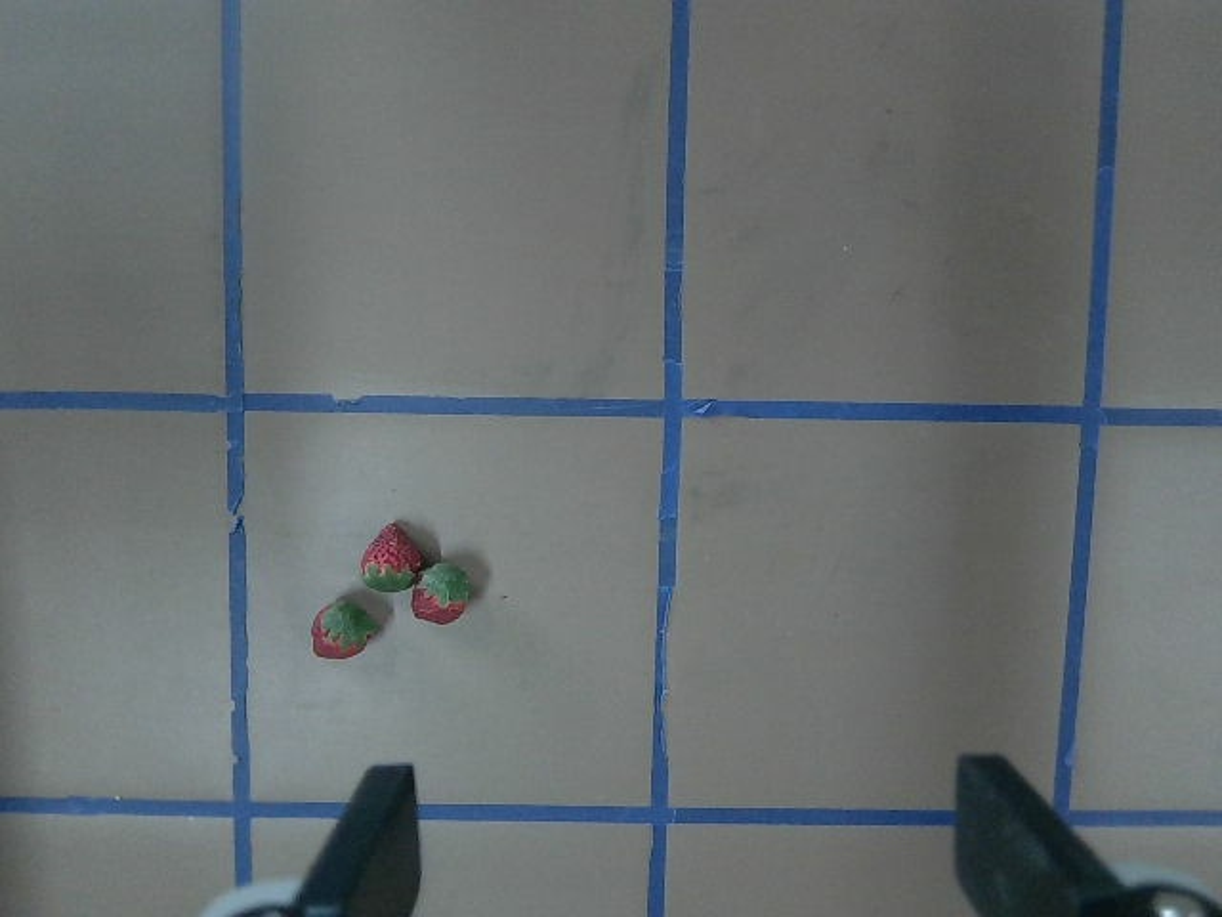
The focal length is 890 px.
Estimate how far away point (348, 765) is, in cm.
51.4
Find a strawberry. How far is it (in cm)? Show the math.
Position in the image: (392, 562)
Edges: (368, 586), (411, 542)
Size in the image = √((411 − 368)² + (586 − 542)²) = 62 px
Real size ≈ 3.2 cm
Depth = focal length × real size / size in the image = 890 × 3.2 / 62 = 45.9 cm
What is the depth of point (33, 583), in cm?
50.1
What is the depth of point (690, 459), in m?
0.500
